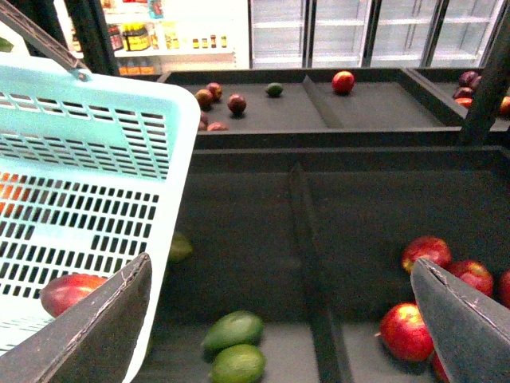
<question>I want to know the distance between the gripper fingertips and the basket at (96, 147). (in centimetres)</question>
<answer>40.9</answer>
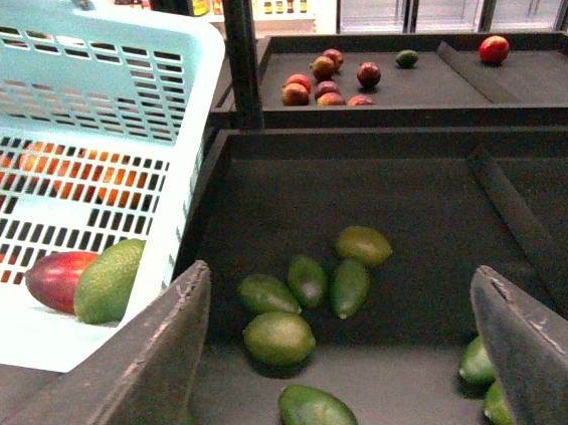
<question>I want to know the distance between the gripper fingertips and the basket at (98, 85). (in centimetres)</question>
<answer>41.6</answer>
